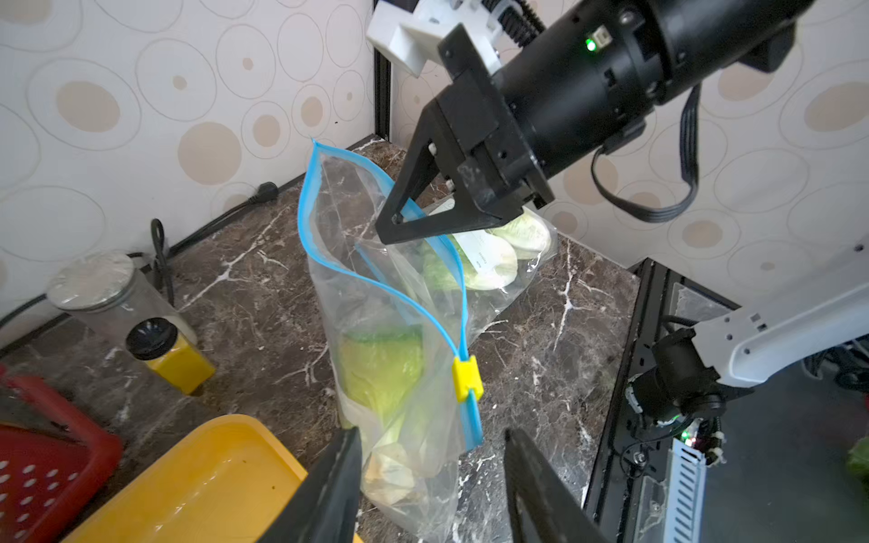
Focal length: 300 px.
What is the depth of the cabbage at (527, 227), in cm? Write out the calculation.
Actual size ≈ 7.0 cm
Endpoints: (512, 246), (538, 216)
Apparent size = √((538 − 512)² + (246 − 216)²) = 40 px
Distance = focal length × actual size / apparent size = 300 × 7.0 / 40 = 52.5 cm
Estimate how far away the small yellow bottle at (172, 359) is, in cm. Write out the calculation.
Actual size ≈ 10.3 cm
Endpoints: (138, 324), (198, 385)
Apparent size = √((198 − 138)² + (385 − 324)²) = 86 px
Distance = focal length × actual size / apparent size = 300 × 10.3 / 86 = 35.9 cm
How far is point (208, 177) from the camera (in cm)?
55.3
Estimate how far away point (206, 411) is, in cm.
38.9
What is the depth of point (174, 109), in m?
0.465
